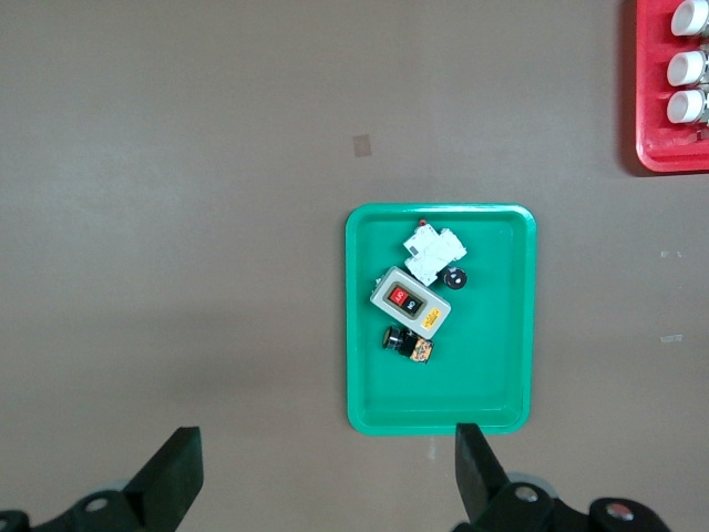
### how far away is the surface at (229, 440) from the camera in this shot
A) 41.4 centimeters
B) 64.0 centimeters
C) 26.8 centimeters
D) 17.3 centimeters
B

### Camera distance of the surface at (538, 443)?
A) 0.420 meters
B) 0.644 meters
B

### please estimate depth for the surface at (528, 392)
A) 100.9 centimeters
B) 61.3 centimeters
B

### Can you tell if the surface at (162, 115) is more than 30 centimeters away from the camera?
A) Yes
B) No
A

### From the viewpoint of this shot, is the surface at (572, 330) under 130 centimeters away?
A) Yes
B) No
A

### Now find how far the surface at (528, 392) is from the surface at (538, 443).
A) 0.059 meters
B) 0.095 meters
B

